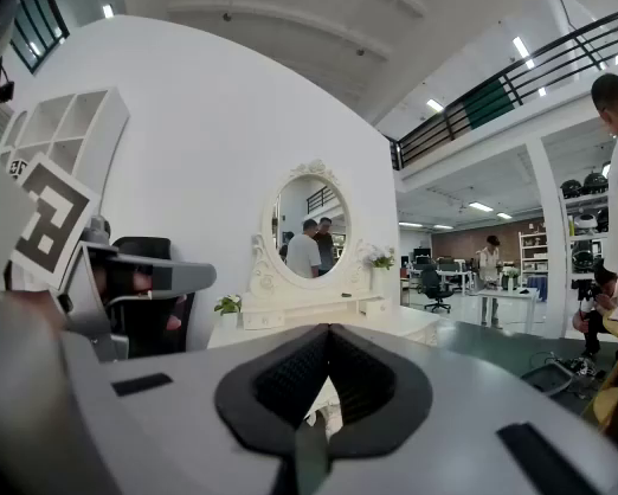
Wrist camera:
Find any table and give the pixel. (308, 314)
